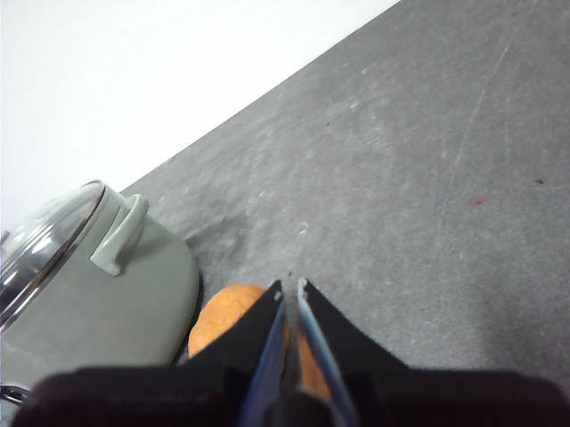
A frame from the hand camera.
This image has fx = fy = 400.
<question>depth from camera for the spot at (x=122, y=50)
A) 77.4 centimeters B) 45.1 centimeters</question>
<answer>A) 77.4 centimeters</answer>
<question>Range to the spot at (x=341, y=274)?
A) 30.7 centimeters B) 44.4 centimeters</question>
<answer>A) 30.7 centimeters</answer>
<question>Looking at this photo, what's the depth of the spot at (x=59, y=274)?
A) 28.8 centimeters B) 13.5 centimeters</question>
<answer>A) 28.8 centimeters</answer>
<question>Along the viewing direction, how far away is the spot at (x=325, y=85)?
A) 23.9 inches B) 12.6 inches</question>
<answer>A) 23.9 inches</answer>
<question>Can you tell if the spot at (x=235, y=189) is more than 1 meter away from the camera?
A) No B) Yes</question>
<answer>A) No</answer>
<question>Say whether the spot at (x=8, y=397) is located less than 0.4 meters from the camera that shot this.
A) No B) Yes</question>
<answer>B) Yes</answer>
